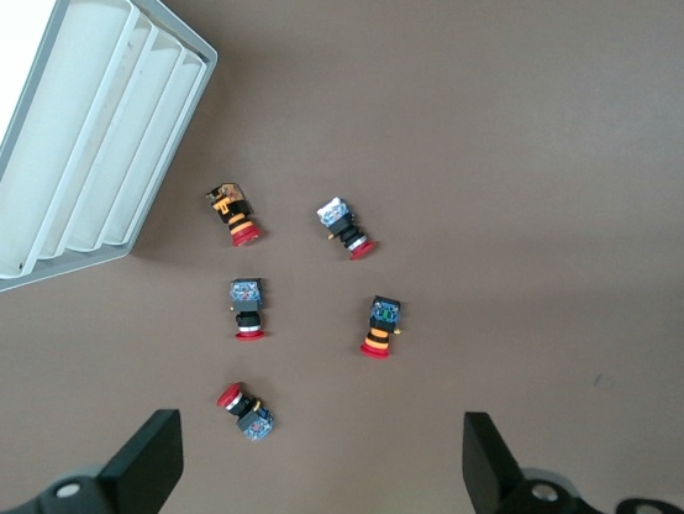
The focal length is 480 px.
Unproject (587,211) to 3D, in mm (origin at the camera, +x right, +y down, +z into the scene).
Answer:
(312, -57, 600)

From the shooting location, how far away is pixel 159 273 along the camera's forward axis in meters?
0.639

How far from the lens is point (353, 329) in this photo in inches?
25.09

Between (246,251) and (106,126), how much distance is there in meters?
0.233

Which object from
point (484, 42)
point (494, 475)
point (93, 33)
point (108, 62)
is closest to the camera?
point (494, 475)

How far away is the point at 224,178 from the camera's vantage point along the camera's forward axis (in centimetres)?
61.7

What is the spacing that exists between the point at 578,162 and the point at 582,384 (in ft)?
0.967

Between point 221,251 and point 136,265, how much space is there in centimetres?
11.7

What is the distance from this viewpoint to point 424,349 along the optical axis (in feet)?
2.087

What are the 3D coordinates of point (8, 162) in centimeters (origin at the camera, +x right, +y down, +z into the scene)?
(-23.9, -6.8, 34.5)

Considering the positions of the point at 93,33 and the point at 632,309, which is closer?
the point at 93,33

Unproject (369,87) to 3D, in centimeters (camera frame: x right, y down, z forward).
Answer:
(3.5, -21.0, 59.1)

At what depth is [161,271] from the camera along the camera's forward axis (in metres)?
0.639

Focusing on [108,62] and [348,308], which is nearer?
[108,62]

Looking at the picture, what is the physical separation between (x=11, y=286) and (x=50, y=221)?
0.063 meters

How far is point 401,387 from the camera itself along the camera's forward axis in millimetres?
646

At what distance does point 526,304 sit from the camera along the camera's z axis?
0.621 m

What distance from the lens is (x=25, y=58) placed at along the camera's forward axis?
32.4 centimetres

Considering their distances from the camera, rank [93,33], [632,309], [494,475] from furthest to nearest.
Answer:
[632,309], [93,33], [494,475]

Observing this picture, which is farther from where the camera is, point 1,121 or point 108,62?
point 108,62

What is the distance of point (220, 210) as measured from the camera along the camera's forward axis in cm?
59.1

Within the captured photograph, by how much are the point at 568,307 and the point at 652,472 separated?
0.883 ft

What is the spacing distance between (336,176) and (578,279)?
1.118 ft
